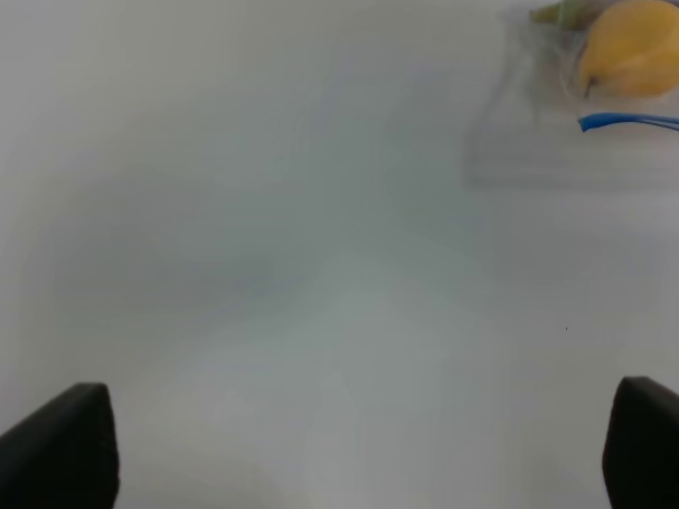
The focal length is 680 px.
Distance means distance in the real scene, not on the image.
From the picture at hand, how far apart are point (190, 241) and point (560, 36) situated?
0.221 meters

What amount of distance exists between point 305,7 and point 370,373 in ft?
0.674

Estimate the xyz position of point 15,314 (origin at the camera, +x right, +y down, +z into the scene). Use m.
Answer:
(-0.150, 0.028, 0.318)

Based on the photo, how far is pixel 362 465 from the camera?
291 mm

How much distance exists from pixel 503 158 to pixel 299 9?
0.140 m

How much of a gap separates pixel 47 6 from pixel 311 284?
0.724 ft

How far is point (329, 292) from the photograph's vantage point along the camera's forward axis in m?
0.320

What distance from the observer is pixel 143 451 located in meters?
0.296

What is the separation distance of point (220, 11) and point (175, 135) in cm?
8.0

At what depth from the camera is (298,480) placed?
0.289m

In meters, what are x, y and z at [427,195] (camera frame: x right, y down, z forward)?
(0.044, -0.029, 0.338)

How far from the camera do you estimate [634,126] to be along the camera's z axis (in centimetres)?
34.9

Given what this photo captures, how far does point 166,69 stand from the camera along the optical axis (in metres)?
0.365

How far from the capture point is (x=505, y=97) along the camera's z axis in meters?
0.356

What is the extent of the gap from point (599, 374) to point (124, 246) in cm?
22.7

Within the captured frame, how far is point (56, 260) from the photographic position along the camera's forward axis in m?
0.327

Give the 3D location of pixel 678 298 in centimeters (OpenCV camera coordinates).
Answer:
(15.6, 2.0, 31.7)

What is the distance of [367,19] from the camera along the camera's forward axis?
1.228 feet
